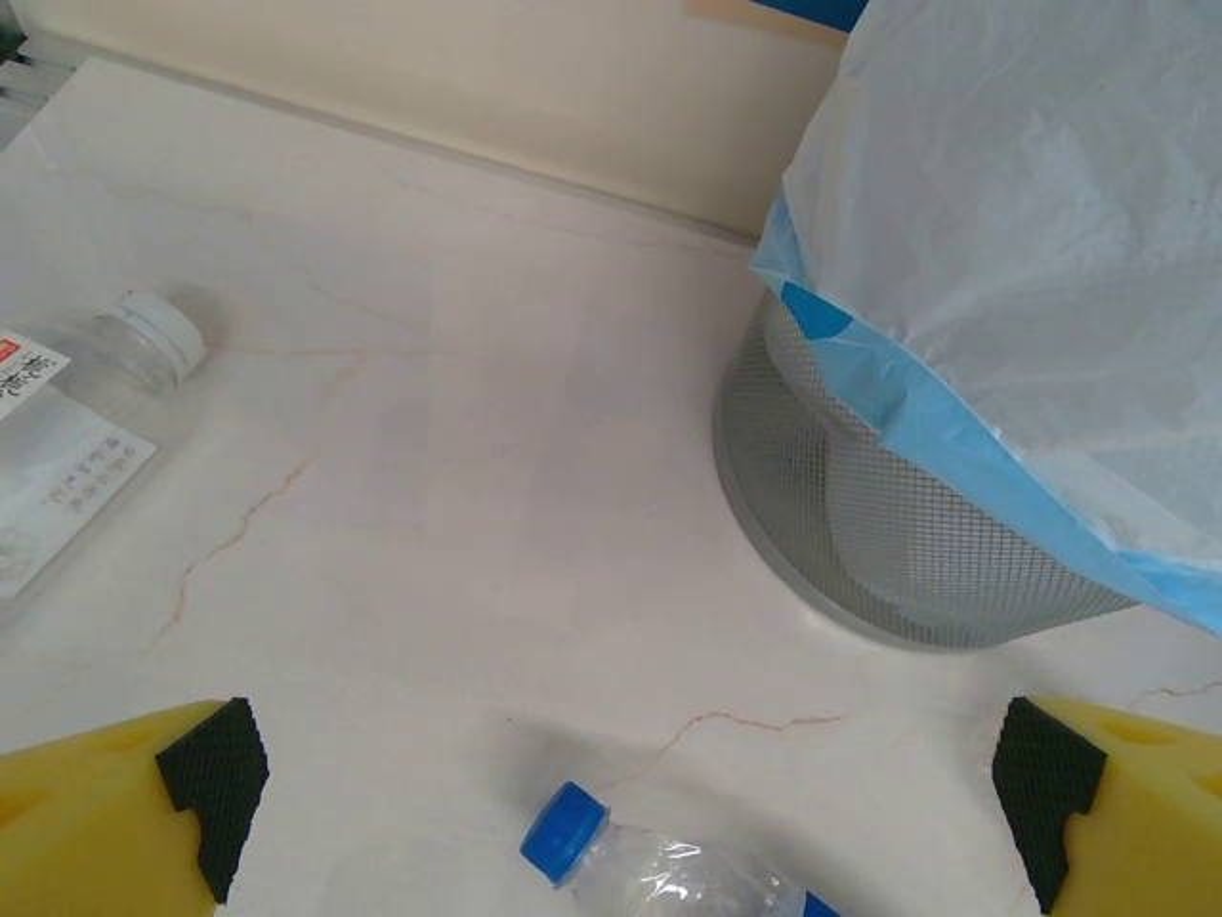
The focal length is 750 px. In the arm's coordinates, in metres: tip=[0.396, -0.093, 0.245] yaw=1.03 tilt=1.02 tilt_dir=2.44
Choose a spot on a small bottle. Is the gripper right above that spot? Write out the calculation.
Small bottle: pixel (621, 870)
Spot straight below the gripper: (474, 854)
Offset right in the picture ≈ 0.056 m
Offset up in the picture ≈ -0.005 m
Picture right, in the arm's axes = (cos(yaw), sin(yaw)) = (cos(1.03), sin(1.03)) = (0.515, 0.857)
Picture up, in the arm's axes = (-sin(yaw), cos(yaw)) = (-0.857, 0.515)
Move = offset right × picture right + offset up × picture up = 0.056 × (0.515, 0.857) + (-0.005) × (-0.857, 0.515) = (0.033, 0.045) m
Goal = tip + move = (0.396, -0.093) + (0.033, 0.045) = (0.429, -0.048) m
Length of the move = √(0.033² + 0.045²) = 0.056 m
Lined up (within 0.02 m)? 0.056 ≥ 0.02, so no
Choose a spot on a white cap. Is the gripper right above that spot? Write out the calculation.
White cap: pixel (167, 329)
Spot straight below the gripper: (474, 854)
Offset right in the picture ≈ -0.151 m
Offset up in the picture ≈ 0.193 m
Picture right, in the arm's axes = (cos(yaw), sin(yaw)) = (cos(1.03), sin(1.03)) = (0.515, 0.857)
Picture up, in the arm's axes = (-sin(yaw), cos(yaw)) = (-0.857, 0.515)
Move = offset right × picture right + offset up × picture up = -0.151 × (0.515, 0.857) + 0.193 × (-0.857, 0.515) = (-0.243, -0.030) m
Goal = tip + move = (0.396, -0.093) + (-0.243, -0.030) = (0.153, -0.123) m
Length of the move = √((-0.243)² + (-0.030)²) = 0.245 m
Lined up (within 0.02 m)? 0.245 ≥ 0.02, so no
